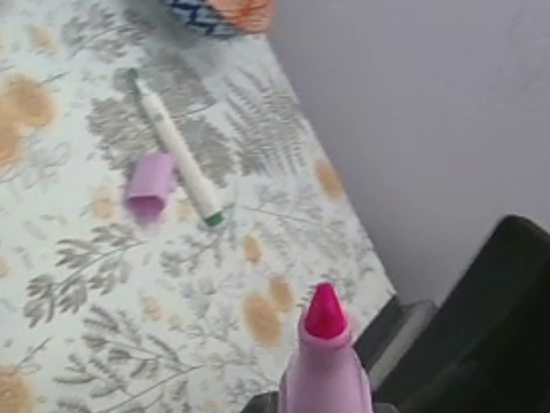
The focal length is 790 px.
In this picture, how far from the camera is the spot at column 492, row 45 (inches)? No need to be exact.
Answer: 28 inches
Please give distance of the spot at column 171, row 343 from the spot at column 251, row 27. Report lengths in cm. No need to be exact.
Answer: 26 centimetres
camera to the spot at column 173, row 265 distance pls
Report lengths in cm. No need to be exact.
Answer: 48 centimetres
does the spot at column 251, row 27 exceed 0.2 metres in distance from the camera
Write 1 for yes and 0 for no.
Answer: 1
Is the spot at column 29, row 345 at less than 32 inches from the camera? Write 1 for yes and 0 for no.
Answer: 1
